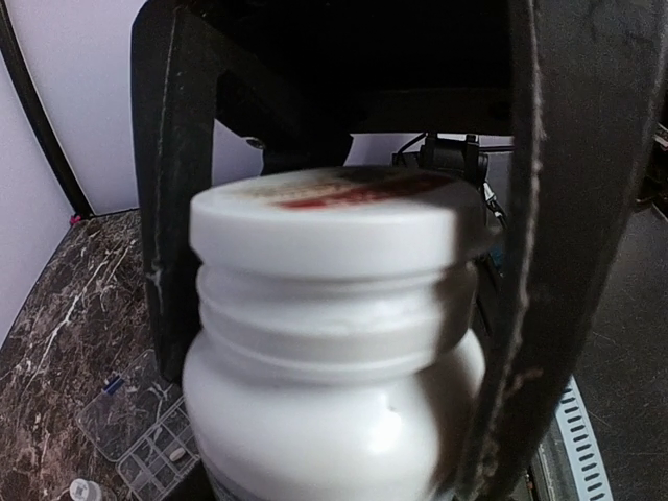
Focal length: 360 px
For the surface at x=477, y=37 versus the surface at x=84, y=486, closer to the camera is the surface at x=477, y=37.
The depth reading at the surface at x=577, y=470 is 236 millimetres.
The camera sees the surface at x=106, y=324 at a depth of 448 millimetres.
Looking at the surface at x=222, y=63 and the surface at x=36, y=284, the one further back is the surface at x=36, y=284.
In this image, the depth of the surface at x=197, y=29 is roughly 57 millimetres.
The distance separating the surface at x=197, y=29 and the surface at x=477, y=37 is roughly 60 millimetres.
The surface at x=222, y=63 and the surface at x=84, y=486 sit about 375 millimetres from each other.
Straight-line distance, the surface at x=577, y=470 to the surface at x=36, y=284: 896 millimetres.
